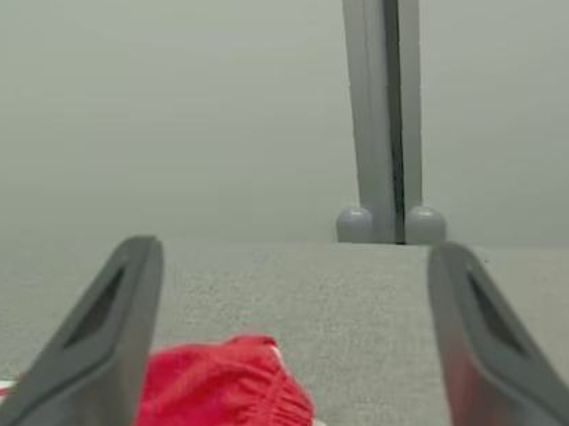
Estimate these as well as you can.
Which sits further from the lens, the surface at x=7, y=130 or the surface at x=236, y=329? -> the surface at x=7, y=130
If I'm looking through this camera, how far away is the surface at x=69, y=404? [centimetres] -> 7.6 cm
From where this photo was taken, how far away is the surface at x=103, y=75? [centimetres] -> 69.5 cm
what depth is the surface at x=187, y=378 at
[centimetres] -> 20.2 cm
